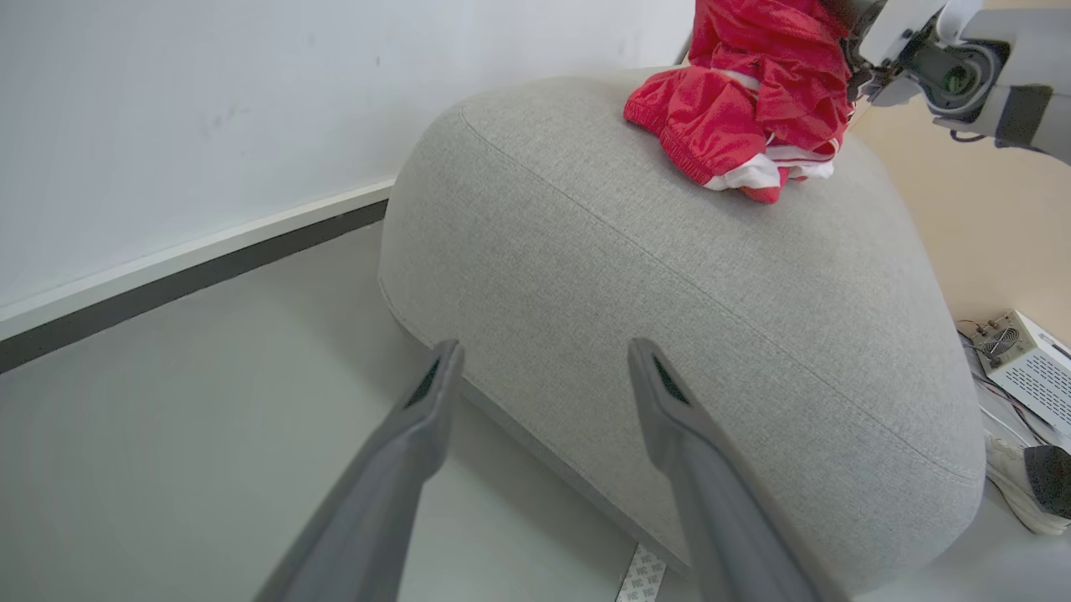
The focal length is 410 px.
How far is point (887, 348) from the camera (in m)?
0.289
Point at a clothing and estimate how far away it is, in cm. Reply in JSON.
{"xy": [745, 114], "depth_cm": 30.9}
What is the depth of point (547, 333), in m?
0.331
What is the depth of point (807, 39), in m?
0.301
